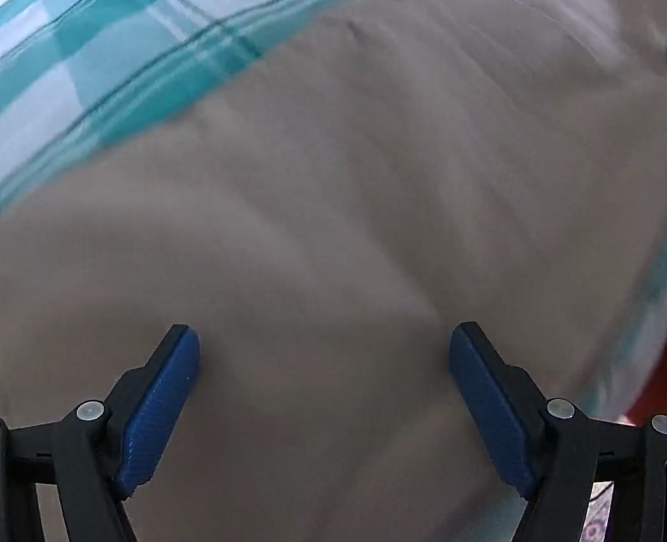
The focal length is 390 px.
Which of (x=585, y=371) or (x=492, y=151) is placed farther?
(x=492, y=151)

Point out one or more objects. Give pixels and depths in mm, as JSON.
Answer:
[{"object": "beige pants", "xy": [326, 212], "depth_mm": 137}, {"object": "checked bedspread", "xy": [84, 48], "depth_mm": 206}]

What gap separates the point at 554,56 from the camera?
154 mm

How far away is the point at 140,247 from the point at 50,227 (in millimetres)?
64

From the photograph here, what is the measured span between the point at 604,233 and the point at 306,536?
0.472 feet

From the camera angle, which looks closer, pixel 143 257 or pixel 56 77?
pixel 143 257

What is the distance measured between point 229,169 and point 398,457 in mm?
122

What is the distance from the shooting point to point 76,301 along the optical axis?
13.7 centimetres

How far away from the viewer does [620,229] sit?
0.378 feet

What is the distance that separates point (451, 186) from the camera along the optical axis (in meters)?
0.131

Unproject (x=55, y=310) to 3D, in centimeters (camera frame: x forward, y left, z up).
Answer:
(13.8, 11.9, -2.1)

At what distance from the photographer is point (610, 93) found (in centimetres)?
13.5

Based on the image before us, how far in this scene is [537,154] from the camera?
0.430 ft

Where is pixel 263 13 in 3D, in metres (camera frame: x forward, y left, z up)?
(0.198, 0.042, 0.155)

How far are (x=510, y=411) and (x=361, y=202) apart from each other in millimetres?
87

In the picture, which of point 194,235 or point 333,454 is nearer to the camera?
point 333,454

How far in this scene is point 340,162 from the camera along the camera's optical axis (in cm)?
14.4

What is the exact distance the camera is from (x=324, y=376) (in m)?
0.120
